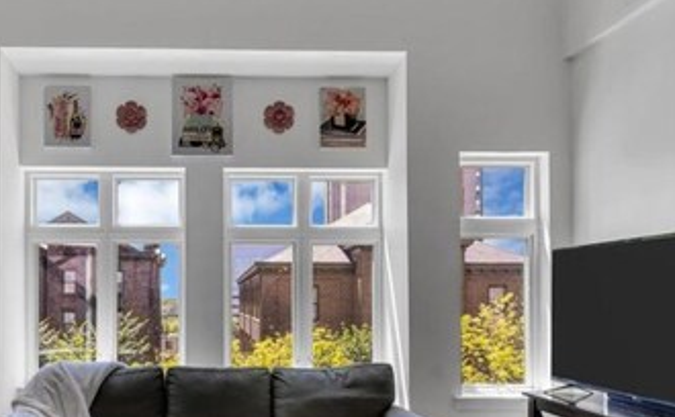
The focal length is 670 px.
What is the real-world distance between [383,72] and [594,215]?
5.15 feet

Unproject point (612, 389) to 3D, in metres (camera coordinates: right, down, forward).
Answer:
(1.28, 0.87, 3.38)

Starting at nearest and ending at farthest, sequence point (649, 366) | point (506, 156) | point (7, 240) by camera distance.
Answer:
point (649, 366) → point (7, 240) → point (506, 156)

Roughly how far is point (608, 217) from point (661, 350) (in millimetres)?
1208

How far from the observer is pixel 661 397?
3.07 metres

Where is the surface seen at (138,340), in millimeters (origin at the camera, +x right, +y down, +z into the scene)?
(-1326, 877, 4223)

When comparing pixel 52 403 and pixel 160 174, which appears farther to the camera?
pixel 160 174

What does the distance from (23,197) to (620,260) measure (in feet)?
11.5

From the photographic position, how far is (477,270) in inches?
179

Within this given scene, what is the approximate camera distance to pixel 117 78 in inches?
169

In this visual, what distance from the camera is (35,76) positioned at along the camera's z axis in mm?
4212

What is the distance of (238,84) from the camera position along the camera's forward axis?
4.45 m

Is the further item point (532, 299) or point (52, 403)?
point (532, 299)

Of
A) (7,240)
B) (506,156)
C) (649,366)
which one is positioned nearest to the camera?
(649,366)

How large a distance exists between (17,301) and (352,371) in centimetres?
218

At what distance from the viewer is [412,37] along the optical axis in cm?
437

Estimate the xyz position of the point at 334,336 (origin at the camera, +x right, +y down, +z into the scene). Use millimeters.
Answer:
(-35, 866, 4501)

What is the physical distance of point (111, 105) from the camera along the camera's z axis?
4.28m

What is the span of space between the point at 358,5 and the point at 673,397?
8.95 ft

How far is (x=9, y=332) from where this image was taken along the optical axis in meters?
3.83

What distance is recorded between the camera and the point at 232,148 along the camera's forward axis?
4.38 m

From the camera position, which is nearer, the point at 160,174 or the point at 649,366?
the point at 649,366

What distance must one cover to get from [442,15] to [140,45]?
188cm
